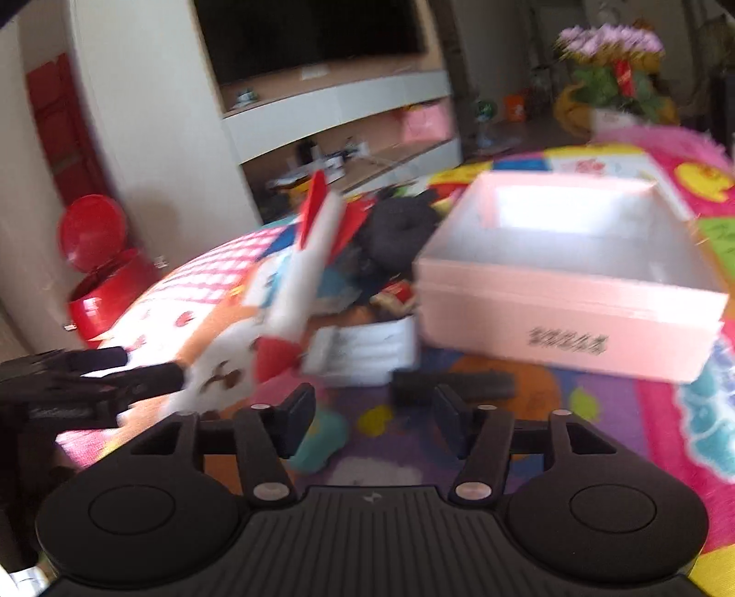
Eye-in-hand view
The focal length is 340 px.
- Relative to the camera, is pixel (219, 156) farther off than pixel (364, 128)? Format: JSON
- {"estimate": false}
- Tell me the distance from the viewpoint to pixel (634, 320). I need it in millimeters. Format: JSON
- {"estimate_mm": 153}
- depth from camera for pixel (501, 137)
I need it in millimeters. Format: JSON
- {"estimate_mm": 2814}
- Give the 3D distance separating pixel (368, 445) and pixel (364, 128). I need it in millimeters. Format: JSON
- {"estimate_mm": 2152}
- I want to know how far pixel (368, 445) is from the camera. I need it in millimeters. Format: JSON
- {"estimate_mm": 187}
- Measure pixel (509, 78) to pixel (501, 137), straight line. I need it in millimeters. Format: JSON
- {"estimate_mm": 1720}
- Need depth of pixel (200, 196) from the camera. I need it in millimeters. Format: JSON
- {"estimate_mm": 1064}
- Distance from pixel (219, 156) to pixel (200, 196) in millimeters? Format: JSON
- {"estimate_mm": 162}
